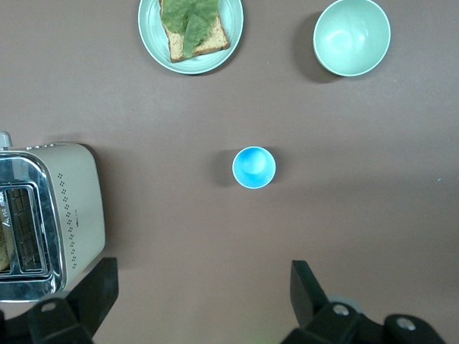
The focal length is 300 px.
Are the fingers to the left of the toaster?
a) No
b) Yes
a) No
gripper needs to avoid the bright blue cup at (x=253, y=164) — move left or right?
a) right
b) left
b) left
